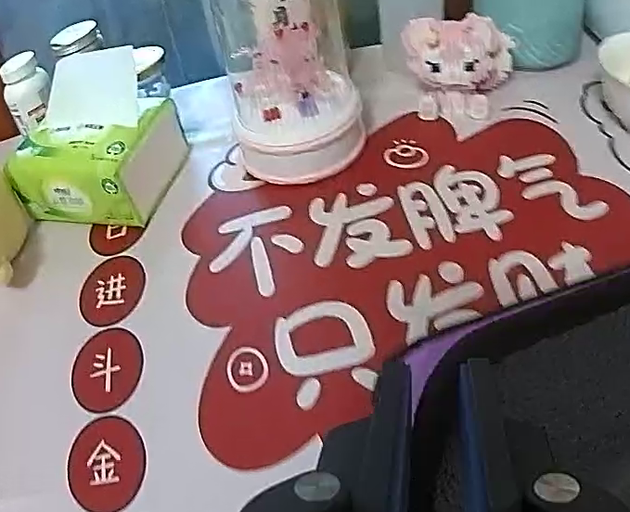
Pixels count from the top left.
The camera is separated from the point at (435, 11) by 47.9 centimeters.
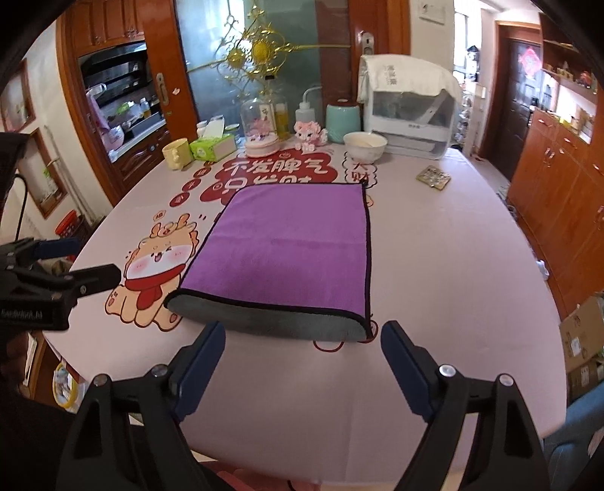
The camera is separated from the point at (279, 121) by 66.7 centimeters.
